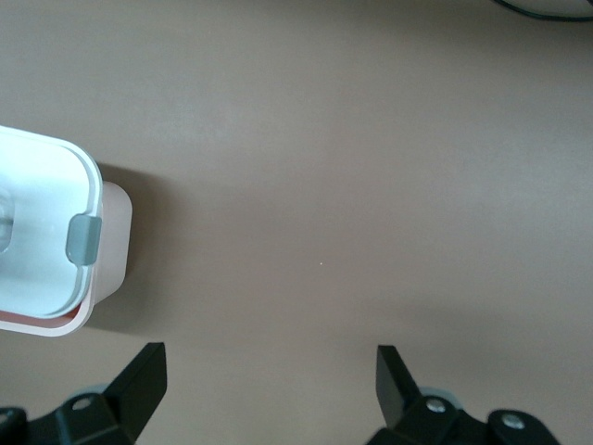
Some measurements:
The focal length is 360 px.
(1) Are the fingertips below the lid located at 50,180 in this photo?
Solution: Yes
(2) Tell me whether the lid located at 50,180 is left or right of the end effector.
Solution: Left
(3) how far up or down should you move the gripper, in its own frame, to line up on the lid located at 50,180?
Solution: Up 8.1 cm
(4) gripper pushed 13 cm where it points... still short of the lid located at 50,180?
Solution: Yes
